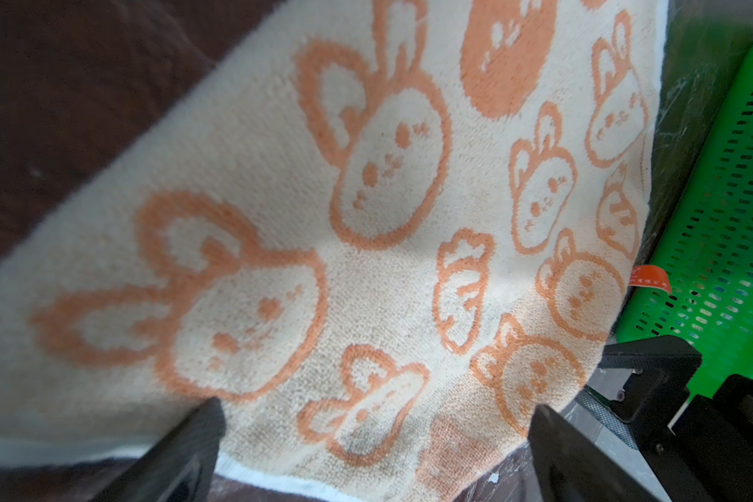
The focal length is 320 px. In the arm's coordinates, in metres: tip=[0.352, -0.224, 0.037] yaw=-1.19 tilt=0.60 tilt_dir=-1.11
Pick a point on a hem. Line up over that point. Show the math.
Hem: at (42, 452)
Spot straight below the gripper: (333, 375)
Offset right in the picture ≈ -0.070 m
Offset up in the picture ≈ 0.014 m, after correcting for the viewing angle (in raw pixels, the point is below the landing spot)
Picture right, in the arm's axes = (cos(yaw), sin(yaw)) = (cos(-1.19), sin(-1.19)) = (0.372, -0.928)
Picture up, in the arm's axes = (-sin(yaw), cos(yaw)) = (0.928, 0.372)
Move = offset right × picture right + offset up × picture up = -0.070 × (0.372, -0.928) + 0.014 × (0.928, 0.372) = (-0.013, 0.070) m
Target = tip + move = (0.352, -0.224) + (-0.013, 0.070) = (0.339, -0.154) m
Length of the move = √((-0.013)² + 0.070²) = 0.071 m
Lined up already (within 0.02 m)? 0.071 ≥ 0.02, so no
